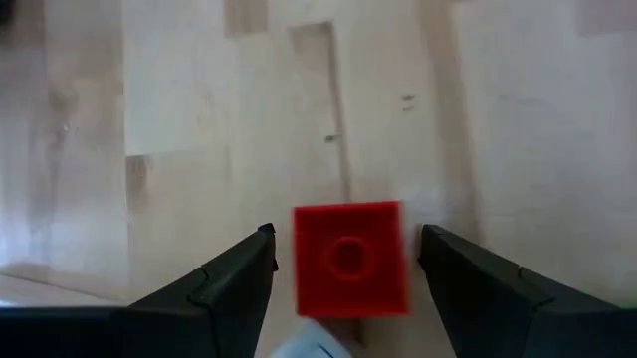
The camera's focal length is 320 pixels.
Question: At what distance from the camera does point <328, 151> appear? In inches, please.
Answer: ~4.6 in

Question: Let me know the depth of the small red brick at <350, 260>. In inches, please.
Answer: ~3.5 in

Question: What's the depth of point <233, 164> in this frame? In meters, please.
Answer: ~0.121 m

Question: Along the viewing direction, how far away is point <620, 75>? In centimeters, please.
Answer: ~10.9 cm

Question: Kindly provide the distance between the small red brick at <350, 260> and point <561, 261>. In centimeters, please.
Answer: ~7.3 cm

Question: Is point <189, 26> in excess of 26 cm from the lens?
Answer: no

